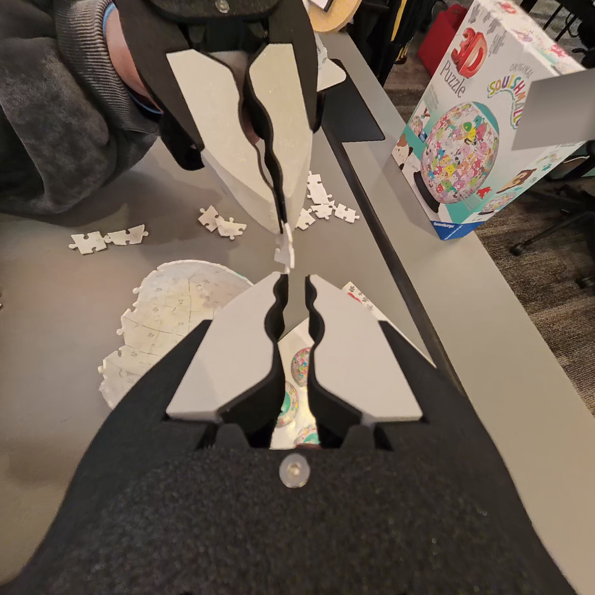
Prompt: Which one is deeper in the image, point (430, 342) or point (166, 402)?
A: point (166, 402) B: point (430, 342)
Response: B

Prompt: How far is point (4, 285) from me, looking through this camera?
A: 155 mm B: 259 mm C: 434 mm D: 93 mm
Response: B

Prompt: Is point (92, 68) in excess of 400 mm from the lens?
A: No B: Yes
Response: A

Prompt: How far does the camera sit from point (239, 222)?
A: 158 mm B: 340 mm
Response: B

Prompt: Could you estimate how far point (587, 505) is from the camera?
A: 134 mm B: 271 mm
Response: B

Prompt: What's the camera depth reading for point (229, 232)?
A: 179 mm B: 328 mm
Response: B

